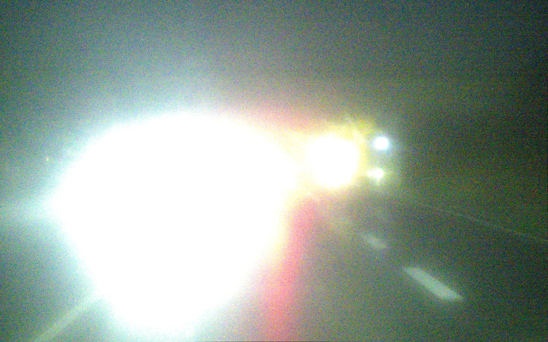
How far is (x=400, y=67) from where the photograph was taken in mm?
56781

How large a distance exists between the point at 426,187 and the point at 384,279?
5.88 meters

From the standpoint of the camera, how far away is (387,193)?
57203 millimetres

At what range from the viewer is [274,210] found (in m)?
26.8

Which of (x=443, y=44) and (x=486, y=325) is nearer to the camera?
(x=486, y=325)

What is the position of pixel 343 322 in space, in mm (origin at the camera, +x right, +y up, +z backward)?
(655, -1407, -8950)

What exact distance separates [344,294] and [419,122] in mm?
46976

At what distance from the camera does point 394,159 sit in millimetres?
57161

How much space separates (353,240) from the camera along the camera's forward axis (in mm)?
57321

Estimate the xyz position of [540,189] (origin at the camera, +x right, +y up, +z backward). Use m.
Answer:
(9.45, -0.77, -34.39)

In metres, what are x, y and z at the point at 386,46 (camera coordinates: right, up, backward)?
(6.67, 7.03, -56.83)

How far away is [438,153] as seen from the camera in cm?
5692

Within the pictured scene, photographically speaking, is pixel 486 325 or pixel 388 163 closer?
pixel 486 325

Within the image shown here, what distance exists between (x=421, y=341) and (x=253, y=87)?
181 ft

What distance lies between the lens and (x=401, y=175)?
5708cm

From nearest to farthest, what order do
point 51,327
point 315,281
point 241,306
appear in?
point 51,327
point 241,306
point 315,281

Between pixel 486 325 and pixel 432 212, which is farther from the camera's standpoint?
pixel 432 212

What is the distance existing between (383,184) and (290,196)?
30789mm

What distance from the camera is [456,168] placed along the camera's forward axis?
186ft

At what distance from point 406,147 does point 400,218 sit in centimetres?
413

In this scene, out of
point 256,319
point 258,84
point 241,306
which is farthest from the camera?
point 258,84

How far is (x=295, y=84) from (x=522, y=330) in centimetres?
5336

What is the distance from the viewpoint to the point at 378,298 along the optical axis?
10532 millimetres
